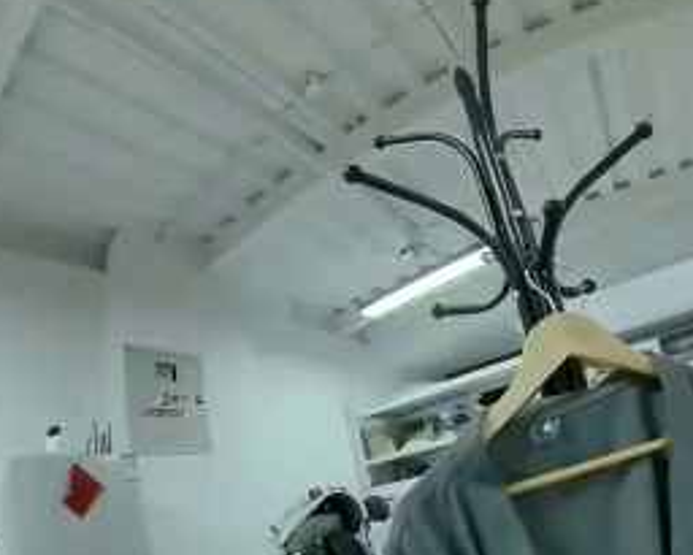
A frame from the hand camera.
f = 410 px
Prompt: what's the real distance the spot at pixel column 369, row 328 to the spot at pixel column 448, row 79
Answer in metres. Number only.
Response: 2.790

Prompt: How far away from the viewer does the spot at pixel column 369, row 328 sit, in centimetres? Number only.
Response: 428.7

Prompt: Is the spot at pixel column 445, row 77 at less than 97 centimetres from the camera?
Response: No.

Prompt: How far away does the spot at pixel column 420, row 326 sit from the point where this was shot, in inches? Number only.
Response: 160.2

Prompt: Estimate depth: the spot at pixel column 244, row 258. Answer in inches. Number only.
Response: 118.5

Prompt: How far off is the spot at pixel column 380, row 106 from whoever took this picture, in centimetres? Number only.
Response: 208.8

